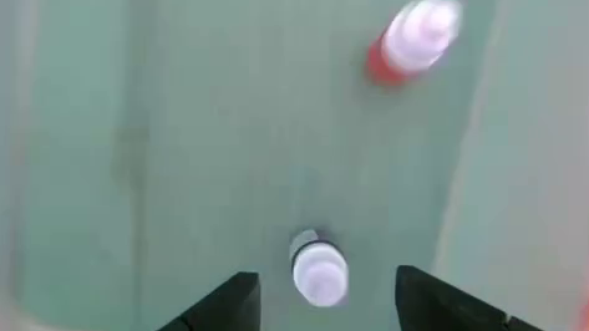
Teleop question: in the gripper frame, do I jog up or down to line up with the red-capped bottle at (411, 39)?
up
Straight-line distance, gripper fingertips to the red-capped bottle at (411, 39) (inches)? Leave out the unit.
2.9
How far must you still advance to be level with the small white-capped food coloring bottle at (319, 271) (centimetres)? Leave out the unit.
1.9
